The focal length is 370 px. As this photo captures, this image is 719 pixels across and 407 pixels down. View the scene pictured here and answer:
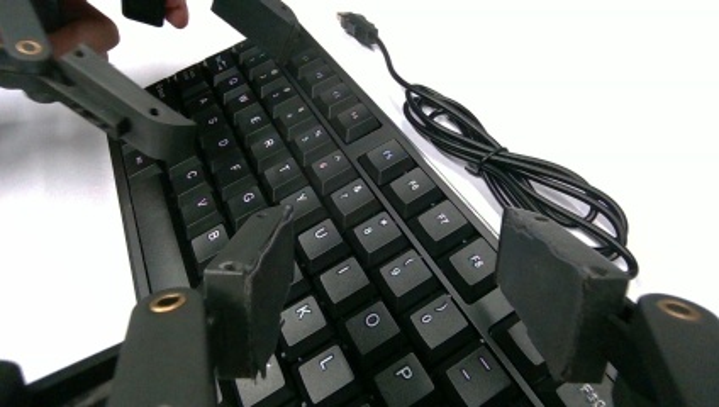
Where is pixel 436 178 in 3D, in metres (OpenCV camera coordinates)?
(0.031, -0.010, 0.147)

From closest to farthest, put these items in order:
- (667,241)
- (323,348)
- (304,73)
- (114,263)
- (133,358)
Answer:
1. (133,358)
2. (323,348)
3. (667,241)
4. (114,263)
5. (304,73)

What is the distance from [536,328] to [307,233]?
0.086m

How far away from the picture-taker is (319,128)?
170mm

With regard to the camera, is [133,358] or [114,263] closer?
[133,358]

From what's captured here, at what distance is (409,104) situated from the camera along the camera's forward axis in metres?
0.187

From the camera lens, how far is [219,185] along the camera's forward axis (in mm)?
164

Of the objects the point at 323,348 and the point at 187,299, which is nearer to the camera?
the point at 187,299

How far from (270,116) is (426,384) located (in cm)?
14.1

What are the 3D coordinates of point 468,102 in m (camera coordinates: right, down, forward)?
(0.058, -0.054, 0.195)

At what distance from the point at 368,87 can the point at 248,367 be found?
0.590 ft

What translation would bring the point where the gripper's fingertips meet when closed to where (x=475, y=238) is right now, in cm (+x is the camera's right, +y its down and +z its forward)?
(3.2, 0.6, 1.7)

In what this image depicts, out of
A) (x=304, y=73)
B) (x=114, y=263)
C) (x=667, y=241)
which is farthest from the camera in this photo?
(x=304, y=73)

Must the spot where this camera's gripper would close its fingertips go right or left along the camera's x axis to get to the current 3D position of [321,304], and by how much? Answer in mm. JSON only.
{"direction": "left", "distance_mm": 22}

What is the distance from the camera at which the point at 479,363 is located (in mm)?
107

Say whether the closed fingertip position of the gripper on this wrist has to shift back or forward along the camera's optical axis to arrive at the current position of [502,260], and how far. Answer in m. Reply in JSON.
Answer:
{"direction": "back", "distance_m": 0.018}

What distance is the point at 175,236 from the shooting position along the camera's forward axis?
153 millimetres

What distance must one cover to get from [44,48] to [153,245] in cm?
7.7

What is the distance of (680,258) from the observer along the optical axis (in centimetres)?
13.5

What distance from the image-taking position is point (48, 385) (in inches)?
5.27

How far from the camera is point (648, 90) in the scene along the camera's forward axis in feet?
0.597

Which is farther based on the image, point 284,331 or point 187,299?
point 284,331

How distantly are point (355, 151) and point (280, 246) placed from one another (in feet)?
0.294

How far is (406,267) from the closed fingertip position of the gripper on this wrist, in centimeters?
2.2

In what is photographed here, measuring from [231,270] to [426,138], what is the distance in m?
0.140

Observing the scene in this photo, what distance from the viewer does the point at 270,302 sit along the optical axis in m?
0.074

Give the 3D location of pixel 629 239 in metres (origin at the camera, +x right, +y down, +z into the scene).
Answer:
(0.105, 0.014, 0.142)
